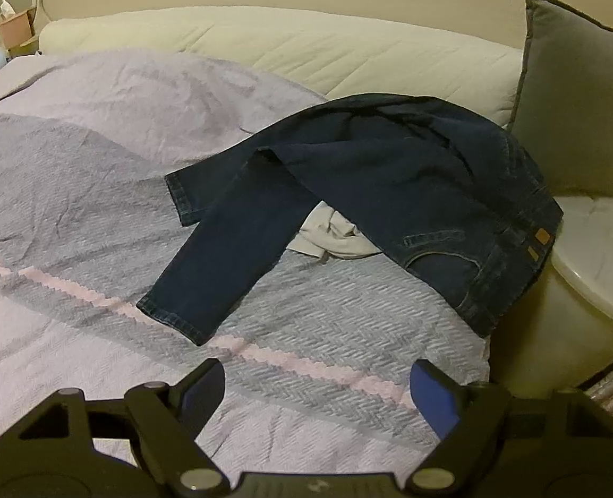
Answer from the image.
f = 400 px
(1) Give me the depth of the pale garment at 334,239.
Solution: 56.2 cm
(2) How far away from the viewer does the bed at 34,207 sit?
Solution: 61.6 cm
(3) Between the point at 28,17 and the point at 176,56, which is nearer the lens?
Solution: The point at 176,56
(4) Check whether the point at 81,70 lies at a greater depth than the point at 398,458.
Solution: Yes
(5) Distance of the point at 139,358 from the lens?
Solution: 45.7 cm
(6) If I'm looking through this camera, how far away is the point at 244,298?
Solution: 50.7 cm
(7) Estimate the camera's range to the point at 225,57.
Solution: 78.3 cm
